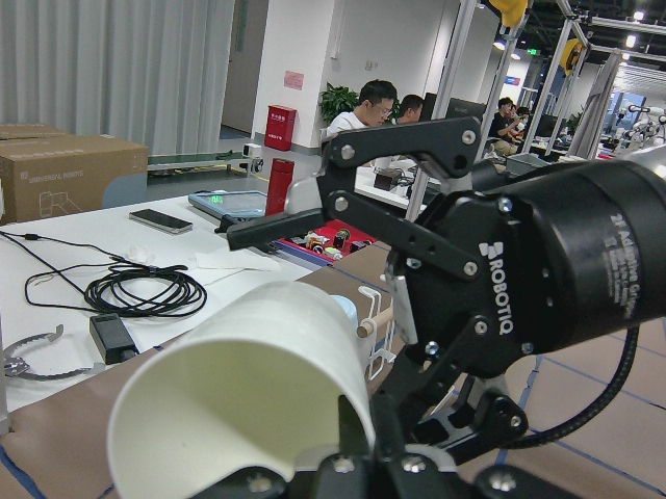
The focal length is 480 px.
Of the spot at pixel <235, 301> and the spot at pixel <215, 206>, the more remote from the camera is the spot at pixel <215, 206>.
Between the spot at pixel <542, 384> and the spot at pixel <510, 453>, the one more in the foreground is the spot at pixel <510, 453>.
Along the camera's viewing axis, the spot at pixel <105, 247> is 113.2 cm out.
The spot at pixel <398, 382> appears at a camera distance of 20.6 cm.
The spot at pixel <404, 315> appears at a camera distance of 19.5 cm.
